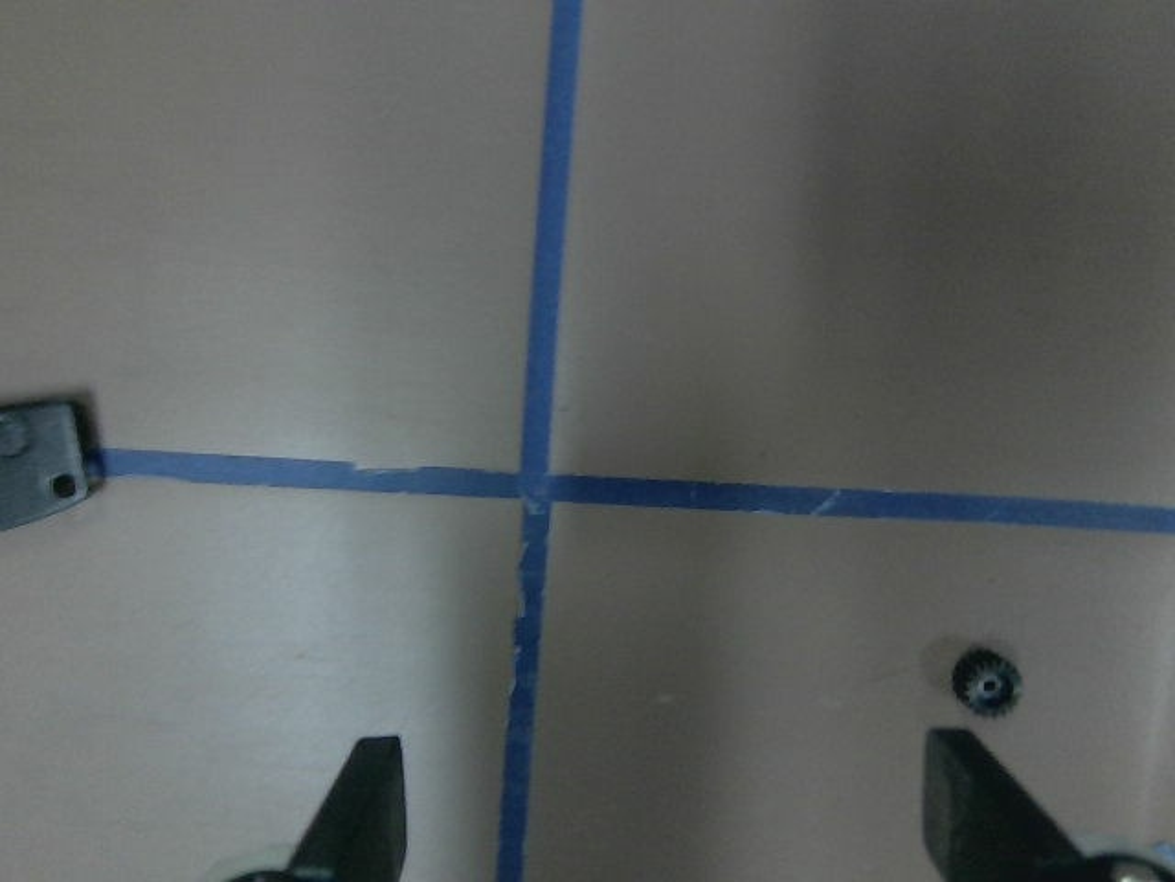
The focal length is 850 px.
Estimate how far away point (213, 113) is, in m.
0.284
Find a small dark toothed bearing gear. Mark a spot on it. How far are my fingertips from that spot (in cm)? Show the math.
Where the fingertips would meet: at (658, 750), depth ≈ 16.0 cm
Small dark toothed bearing gear: at (984, 680), depth ≈ 31.0 cm
Ahead = object depth - fingertip depth = 31.0 - 16.0 = 15.0 cm
Right of the fingertips ≈ 13.1 cm
Down from the fingertips ≈ 2.9 cm
Total distance = √(ahead² + right² + down²) = √(15.0² + 13.1² + 2.9²) = 20.1 cm
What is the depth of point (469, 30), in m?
0.284
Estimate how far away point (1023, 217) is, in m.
0.296
